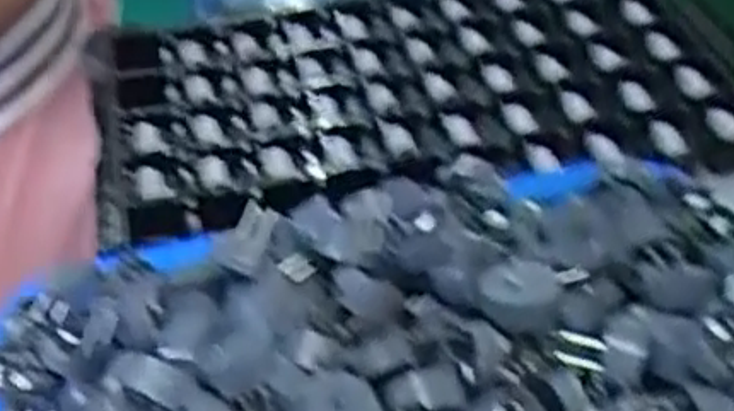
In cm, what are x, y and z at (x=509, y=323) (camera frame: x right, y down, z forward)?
(5.2, 4.3, 37.8)

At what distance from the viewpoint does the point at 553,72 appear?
1.804 feet

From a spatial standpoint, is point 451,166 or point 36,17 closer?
point 451,166

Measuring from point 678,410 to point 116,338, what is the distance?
0.707 feet

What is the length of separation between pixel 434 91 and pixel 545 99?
5.9 cm

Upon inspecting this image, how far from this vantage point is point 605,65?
21.72 inches

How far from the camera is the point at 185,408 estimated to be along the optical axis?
357 millimetres

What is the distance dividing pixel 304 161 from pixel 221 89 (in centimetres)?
7.7

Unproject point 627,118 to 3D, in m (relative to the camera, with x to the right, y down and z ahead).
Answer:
(0.133, -0.044, 0.526)

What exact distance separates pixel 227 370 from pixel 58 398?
0.300ft

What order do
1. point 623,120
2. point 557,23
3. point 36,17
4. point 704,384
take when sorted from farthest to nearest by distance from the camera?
point 36,17 → point 557,23 → point 623,120 → point 704,384

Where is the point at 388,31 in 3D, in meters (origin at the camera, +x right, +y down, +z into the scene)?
(0.012, -0.102, 0.599)

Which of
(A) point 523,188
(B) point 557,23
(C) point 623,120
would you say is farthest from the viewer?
(B) point 557,23

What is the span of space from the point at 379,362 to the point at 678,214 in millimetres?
160

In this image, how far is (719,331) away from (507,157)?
0.549ft

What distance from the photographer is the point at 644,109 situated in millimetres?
536

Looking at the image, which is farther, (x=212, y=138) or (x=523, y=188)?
(x=212, y=138)

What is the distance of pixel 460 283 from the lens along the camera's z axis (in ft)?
1.28

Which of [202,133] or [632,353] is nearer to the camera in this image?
[632,353]

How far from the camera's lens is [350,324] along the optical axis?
1.283ft

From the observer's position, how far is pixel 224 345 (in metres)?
0.37

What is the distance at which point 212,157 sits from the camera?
0.53m

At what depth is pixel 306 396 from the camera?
0.36 metres
